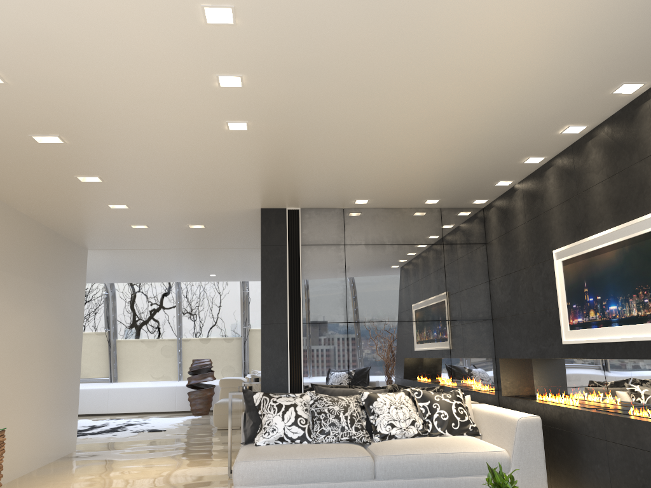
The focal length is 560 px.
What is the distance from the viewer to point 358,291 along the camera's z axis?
6.32 meters

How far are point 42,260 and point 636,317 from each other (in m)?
6.36

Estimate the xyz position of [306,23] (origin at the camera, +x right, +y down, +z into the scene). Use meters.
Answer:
(-0.10, -1.12, 2.88)

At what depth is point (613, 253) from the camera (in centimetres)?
408

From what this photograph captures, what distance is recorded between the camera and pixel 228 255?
9.34 meters

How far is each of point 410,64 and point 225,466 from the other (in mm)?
5147

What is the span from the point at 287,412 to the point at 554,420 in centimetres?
239

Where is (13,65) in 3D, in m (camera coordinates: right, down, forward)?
(-1.77, -1.02, 3.21)

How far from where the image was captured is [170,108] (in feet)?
12.5

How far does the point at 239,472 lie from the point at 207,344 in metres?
9.43

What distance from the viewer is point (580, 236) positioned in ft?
14.9

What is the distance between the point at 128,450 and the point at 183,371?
582 cm

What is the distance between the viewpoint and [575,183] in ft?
15.1

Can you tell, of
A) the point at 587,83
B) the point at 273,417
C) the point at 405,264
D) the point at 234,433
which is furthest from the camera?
the point at 405,264

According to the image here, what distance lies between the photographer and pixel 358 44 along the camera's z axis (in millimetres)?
3078

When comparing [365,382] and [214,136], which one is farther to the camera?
[365,382]

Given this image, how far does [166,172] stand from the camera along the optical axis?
16.8ft

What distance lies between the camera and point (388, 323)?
6277mm

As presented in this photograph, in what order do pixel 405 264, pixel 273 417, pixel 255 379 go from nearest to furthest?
1. pixel 273 417
2. pixel 405 264
3. pixel 255 379

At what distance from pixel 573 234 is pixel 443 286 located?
1.99 m

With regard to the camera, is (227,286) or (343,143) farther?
(227,286)

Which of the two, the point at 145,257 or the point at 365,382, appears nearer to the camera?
the point at 365,382

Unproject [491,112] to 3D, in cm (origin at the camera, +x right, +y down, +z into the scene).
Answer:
(118, -93, 400)
